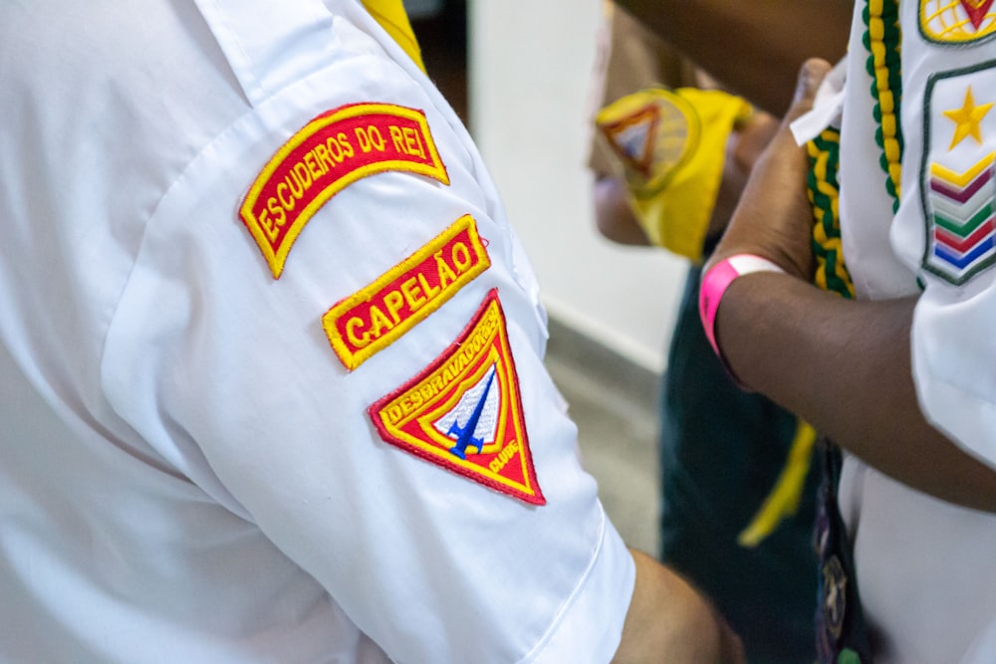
A gripper closing on the embroidered patch seen at (467, 411) needs an opening of about 6.3 cm.
The distance between the lens and the embroidered patch seen at (467, 411) is 59.0 cm.
Comparing how far the yellow fabric seen at (672, 157) and the pink wristband are from the camera, the nearer is the pink wristband.
